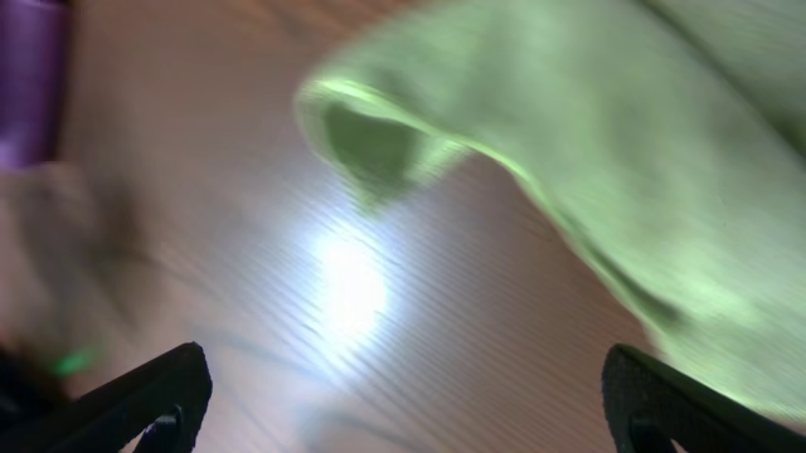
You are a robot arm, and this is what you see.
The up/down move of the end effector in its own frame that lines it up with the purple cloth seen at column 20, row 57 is 6.1 cm up.
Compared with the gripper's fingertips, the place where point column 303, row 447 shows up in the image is lower.
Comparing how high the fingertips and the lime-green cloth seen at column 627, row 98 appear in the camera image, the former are lower.
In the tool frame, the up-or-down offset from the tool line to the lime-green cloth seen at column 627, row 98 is 4.7 cm up.
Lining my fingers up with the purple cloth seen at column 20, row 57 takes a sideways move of 24.3 cm to the left.
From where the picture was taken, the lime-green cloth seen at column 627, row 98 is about 18.4 cm away.
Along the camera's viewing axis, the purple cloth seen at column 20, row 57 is 25.9 cm out.
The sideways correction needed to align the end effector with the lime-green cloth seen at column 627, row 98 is 10.3 cm to the right.
